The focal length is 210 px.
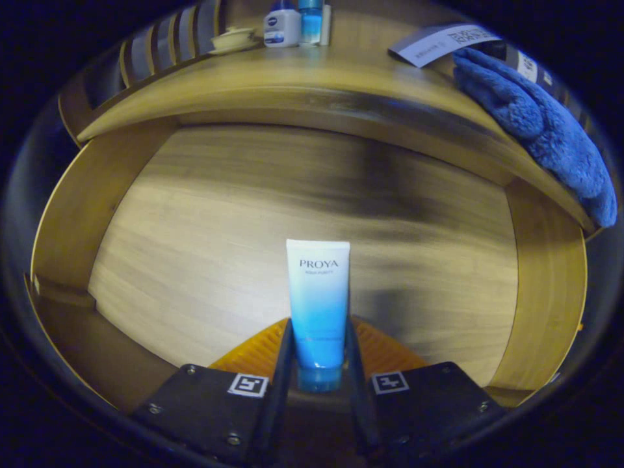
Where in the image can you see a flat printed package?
[442,42]

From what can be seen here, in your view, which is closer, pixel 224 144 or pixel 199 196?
pixel 199 196

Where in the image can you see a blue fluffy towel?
(539, 127)

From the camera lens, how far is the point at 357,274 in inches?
5.88

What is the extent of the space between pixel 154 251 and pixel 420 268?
23.5 centimetres

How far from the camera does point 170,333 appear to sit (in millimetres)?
134

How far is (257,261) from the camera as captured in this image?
154mm

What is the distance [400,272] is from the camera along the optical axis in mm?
147

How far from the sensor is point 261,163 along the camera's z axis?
191 mm

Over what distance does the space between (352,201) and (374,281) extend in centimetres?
7.4

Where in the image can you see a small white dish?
(232, 41)

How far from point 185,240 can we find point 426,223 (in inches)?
8.15

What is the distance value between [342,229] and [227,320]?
0.12 metres

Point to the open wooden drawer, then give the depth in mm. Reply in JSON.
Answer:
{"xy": [224, 214], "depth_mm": 171}

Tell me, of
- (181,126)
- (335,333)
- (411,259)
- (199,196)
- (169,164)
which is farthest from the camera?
(181,126)

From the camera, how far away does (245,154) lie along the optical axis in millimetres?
198

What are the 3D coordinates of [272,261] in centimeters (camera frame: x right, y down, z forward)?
(-3.0, 2.3, 15.4)

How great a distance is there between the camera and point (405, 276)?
0.15 metres

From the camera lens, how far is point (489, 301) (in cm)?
12.8

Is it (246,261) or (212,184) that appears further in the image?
(212,184)

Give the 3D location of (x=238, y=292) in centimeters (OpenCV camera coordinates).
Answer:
(-5.4, 4.9, 14.5)

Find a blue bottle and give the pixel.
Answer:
[310,21]
